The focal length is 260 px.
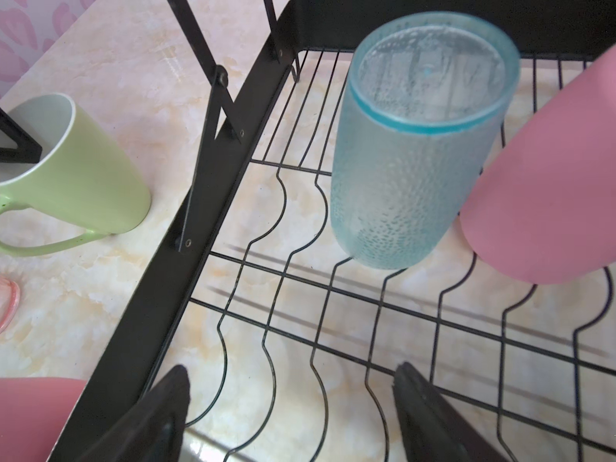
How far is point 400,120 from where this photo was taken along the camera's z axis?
0.302 ft

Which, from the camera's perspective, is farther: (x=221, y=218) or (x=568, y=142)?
(x=221, y=218)

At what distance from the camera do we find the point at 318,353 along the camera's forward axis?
0.631ft

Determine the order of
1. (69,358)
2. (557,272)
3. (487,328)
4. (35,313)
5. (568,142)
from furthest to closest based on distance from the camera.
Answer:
(35,313) → (69,358) → (487,328) → (557,272) → (568,142)

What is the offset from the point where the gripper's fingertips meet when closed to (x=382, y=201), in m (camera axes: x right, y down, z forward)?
(0.043, -0.064, 0.030)

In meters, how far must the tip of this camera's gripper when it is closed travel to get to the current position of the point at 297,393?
0.107

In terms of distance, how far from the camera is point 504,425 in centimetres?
16.5

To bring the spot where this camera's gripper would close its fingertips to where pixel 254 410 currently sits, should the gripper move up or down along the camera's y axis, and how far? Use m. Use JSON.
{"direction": "down", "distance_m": 0.070}

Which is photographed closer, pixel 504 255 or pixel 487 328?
pixel 504 255

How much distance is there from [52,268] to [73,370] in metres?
0.108

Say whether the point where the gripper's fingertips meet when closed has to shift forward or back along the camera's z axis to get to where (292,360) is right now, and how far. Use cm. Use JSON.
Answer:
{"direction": "forward", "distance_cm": 9.9}

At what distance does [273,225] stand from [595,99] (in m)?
0.196

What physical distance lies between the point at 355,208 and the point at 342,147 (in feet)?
0.105

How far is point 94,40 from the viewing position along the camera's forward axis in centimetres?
41.7

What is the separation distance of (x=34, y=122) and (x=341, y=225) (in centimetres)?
26.5

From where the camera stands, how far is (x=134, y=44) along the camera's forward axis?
395 mm

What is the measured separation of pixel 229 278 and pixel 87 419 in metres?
0.119

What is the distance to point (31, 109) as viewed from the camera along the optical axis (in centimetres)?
19.4

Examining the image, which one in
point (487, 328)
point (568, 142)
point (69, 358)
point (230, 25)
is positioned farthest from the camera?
point (230, 25)

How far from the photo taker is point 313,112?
0.285m

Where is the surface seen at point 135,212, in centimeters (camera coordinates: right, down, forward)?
(-17.2, -1.7, 24.5)

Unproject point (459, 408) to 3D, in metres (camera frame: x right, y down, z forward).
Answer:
(0.095, 0.105, 0.171)

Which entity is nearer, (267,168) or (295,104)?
(267,168)

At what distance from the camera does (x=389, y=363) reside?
186 millimetres

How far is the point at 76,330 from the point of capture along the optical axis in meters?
0.221

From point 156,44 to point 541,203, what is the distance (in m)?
0.503

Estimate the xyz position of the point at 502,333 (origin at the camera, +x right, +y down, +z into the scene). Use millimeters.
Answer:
(129, 64, 183)
